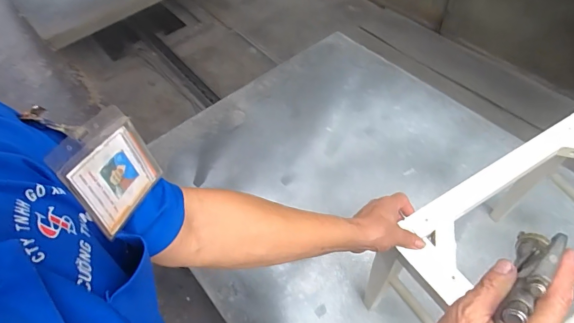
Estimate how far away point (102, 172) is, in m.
0.32
